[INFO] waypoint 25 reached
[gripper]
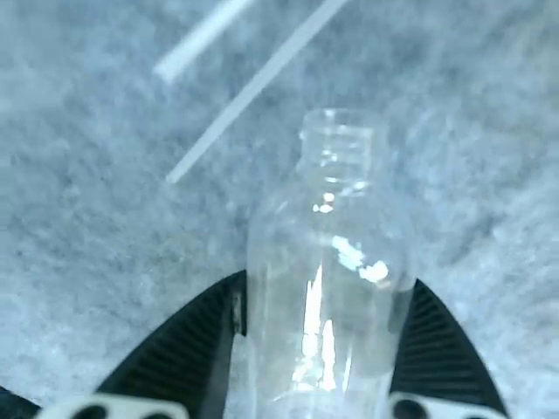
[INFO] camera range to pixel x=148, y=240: 131 mm
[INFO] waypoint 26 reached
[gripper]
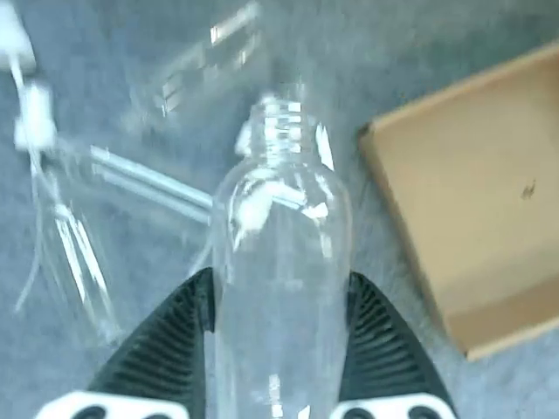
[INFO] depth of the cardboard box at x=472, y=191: 263 mm
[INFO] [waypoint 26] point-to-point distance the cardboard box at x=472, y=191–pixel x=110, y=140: 241 mm
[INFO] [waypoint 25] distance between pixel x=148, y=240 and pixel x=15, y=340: 86 mm
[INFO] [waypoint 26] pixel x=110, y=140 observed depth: 260 mm
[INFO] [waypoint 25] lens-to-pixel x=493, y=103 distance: 101 mm
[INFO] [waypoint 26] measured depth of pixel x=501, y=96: 260 mm
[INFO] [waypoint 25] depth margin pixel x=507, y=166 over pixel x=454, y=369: 24 mm
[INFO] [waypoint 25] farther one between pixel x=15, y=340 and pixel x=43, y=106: pixel x=15, y=340
